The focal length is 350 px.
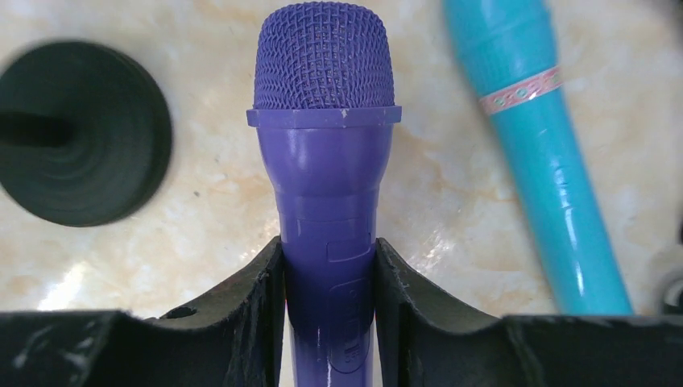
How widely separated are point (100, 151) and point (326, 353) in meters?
0.170

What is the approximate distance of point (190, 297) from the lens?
0.711 ft

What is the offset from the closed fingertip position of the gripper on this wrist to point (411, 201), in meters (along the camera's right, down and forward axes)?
(0.044, -0.017, 0.054)

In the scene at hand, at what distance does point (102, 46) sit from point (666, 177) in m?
0.330

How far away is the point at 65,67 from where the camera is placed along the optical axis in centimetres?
19.4

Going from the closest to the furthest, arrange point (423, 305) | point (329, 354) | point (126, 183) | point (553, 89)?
point (423, 305) → point (329, 354) → point (553, 89) → point (126, 183)

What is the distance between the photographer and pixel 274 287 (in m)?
0.096

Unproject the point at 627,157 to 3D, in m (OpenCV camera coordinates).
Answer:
(0.161, -0.022, 0.194)

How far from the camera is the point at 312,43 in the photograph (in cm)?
9.6

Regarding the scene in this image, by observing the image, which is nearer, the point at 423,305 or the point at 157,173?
the point at 423,305

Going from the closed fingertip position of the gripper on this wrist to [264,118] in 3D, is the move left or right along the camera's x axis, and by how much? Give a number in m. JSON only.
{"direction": "left", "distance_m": 0.018}

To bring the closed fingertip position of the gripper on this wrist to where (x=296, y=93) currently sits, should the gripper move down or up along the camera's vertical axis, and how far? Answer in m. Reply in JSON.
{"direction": "up", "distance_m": 0.048}

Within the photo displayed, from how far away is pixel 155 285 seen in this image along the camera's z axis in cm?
21.8

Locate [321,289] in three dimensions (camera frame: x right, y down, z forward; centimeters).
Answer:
(-0.7, 3.1, 11.5)

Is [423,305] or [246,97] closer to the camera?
[423,305]

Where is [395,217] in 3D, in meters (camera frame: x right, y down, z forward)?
(0.031, 0.012, 0.205)

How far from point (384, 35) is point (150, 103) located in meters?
0.155

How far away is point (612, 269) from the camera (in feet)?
0.568

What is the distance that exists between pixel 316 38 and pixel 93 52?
0.561 ft

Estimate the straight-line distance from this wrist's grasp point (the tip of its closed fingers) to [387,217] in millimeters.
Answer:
65

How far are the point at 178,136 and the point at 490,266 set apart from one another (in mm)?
201

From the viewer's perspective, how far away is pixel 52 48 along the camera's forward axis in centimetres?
19.5

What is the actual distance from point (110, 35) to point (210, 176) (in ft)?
0.340

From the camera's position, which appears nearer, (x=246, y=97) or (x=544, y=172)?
(x=544, y=172)

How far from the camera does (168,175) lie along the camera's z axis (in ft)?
0.693

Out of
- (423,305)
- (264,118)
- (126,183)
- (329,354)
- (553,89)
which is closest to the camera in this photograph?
(423,305)

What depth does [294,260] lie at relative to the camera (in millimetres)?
116
